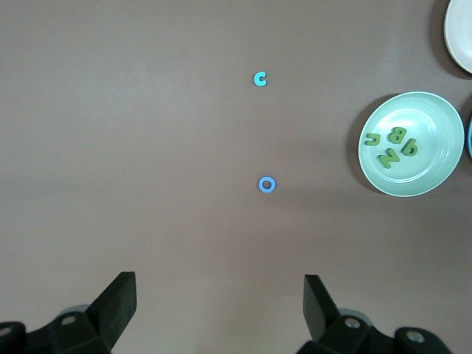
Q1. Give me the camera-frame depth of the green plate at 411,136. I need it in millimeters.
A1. Approximately 551 mm.

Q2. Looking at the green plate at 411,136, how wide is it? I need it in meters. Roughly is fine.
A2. Looks like 0.20 m.

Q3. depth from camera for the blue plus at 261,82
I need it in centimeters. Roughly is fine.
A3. It's 53 cm away.

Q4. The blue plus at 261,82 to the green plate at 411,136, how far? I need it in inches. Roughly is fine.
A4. That's roughly 12 in.

